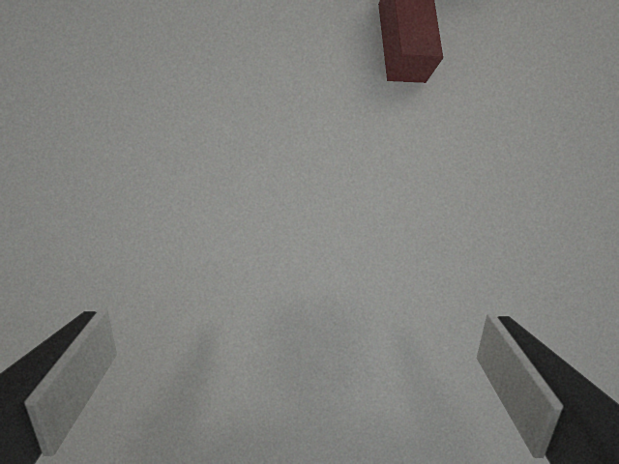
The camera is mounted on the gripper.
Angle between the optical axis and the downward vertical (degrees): 17 deg
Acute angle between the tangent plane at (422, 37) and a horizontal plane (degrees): 0 deg
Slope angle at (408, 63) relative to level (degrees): 90 deg
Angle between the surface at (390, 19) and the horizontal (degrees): 90 deg
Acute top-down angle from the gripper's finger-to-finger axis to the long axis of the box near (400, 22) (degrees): 86 deg
